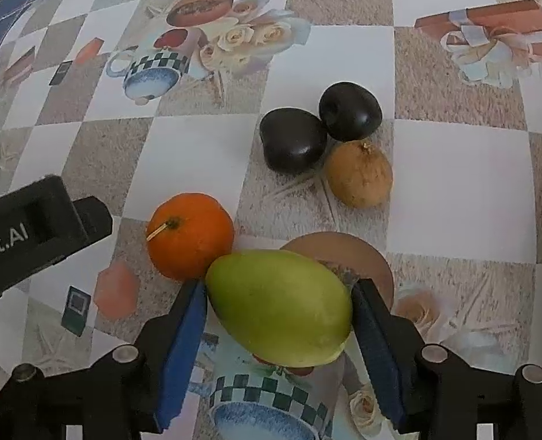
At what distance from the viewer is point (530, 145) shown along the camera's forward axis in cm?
12.5

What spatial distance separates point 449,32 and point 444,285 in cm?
13.1

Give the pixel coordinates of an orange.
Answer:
(191,236)

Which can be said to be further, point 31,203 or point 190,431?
point 190,431

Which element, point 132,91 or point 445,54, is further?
point 132,91

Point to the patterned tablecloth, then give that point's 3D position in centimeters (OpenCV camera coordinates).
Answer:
[461,182], at (8.0, -1.5, 13.2)

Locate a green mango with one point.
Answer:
[280, 308]

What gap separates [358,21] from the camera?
16.9cm

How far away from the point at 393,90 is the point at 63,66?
10.40 inches

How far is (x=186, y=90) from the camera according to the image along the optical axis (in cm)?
18.9

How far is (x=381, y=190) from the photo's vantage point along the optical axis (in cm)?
12.5

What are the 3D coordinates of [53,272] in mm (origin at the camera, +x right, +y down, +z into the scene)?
(-130, 33, 180)

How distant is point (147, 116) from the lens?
7.57 inches

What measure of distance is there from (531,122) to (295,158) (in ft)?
0.377

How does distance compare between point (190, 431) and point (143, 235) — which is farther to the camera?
point (143, 235)

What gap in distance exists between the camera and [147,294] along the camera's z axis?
0.520 feet

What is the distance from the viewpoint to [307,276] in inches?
4.24

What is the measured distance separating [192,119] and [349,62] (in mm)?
88

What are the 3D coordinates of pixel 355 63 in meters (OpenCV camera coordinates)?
(0.043, -0.079, 0.162)

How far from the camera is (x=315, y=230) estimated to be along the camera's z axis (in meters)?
0.145
